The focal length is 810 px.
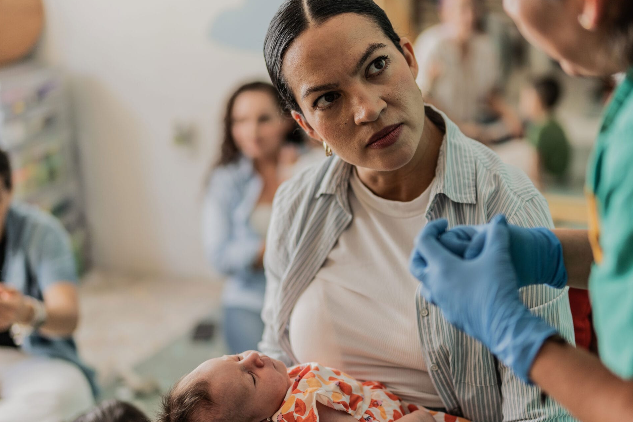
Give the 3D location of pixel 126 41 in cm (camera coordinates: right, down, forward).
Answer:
(-85, -77, 374)

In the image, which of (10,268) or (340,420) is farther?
(10,268)

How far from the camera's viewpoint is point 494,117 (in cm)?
359

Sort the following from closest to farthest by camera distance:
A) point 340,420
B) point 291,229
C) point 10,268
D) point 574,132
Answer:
point 340,420, point 291,229, point 10,268, point 574,132

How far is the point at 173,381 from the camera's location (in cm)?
301

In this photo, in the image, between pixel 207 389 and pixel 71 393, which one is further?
pixel 71 393

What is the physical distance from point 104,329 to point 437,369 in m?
2.37

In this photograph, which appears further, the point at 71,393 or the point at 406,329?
the point at 71,393

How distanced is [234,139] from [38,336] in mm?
943

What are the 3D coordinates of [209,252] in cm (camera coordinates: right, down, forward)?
(-38, 15, 295)

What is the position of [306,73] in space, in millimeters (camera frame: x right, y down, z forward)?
(-17, -236, 1394)

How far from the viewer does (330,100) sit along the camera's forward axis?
141 cm

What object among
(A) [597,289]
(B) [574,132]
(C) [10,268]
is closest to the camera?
(A) [597,289]

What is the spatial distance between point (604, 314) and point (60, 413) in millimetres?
2162

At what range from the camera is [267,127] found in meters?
2.89

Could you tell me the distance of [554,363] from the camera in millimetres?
860

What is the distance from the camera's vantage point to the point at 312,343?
5.07 ft

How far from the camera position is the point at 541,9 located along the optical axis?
32.2 inches

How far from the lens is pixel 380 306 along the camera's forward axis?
4.90 feet

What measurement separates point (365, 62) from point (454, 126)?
0.81 feet

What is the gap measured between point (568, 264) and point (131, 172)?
3.10 metres

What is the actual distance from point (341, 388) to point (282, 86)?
21.7 inches

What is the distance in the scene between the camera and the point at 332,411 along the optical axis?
138 cm
